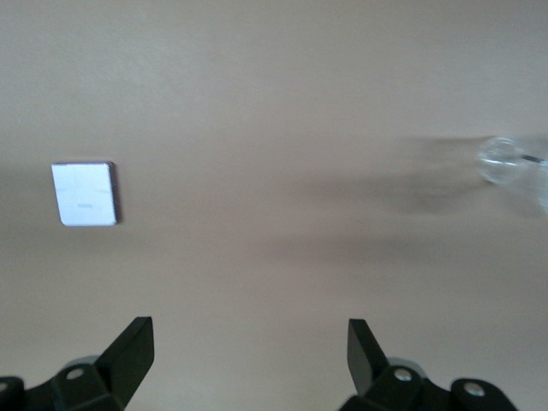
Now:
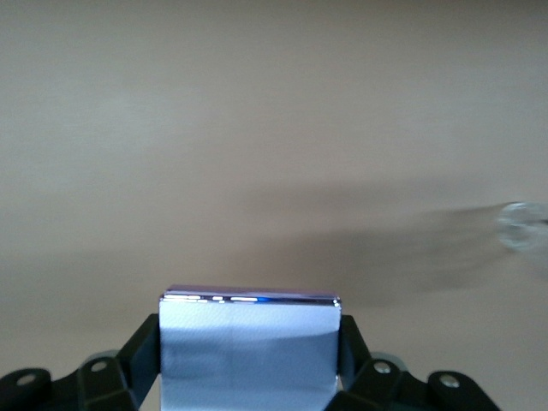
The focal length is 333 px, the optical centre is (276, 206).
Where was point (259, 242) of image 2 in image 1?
[255, 154]
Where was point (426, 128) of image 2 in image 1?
[417, 58]
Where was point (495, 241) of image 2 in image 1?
[474, 172]
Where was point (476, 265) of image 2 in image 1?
[454, 193]
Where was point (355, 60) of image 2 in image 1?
out of view
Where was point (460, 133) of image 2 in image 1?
[449, 64]
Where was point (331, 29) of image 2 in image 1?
out of view
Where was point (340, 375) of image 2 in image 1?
on the gripper
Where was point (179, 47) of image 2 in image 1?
out of view
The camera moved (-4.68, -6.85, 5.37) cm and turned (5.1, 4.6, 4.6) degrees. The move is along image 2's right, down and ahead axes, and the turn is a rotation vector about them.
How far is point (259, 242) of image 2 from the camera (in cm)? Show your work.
Same point in image 1: (255, 154)
Lens distortion: small
Corrected for the turn = (255, 154) rotated by (-5.1, -4.6, -4.6) degrees = (225, 187)
Shift in y = 187 − 242 = -55 px
Pixels from centre = 187 − 206 = -19 px
Depth = (focal length × move down − pixels from centre × move ahead) ÷ shift = (333 × (-6.85) − (-19) × 5.37) ÷ (-55) = (-2281.05 − (-102.03)) ÷ (-55) = -2179.02 ÷ (-55) = 39.6 cm
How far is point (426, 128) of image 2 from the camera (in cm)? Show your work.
Same point in image 1: (417, 58)
Lens distortion: small
Corrected for the turn = (417, 58) rotated by (-5.1, -4.6, -4.6) degrees = (372, 87)
Shift in x = 372 − 426 = -54 px
Pixels from centre = 372 − 276 = 96 px
Depth = (focal length × move right − pixels from centre × move ahead) ÷ shift = (333 × (-4.68) − 96 × 5.37) ÷ (-54) = (-1558.44 − 515.52) ÷ (-54) = -2073.96 ÷ (-54) = 38.4 cm
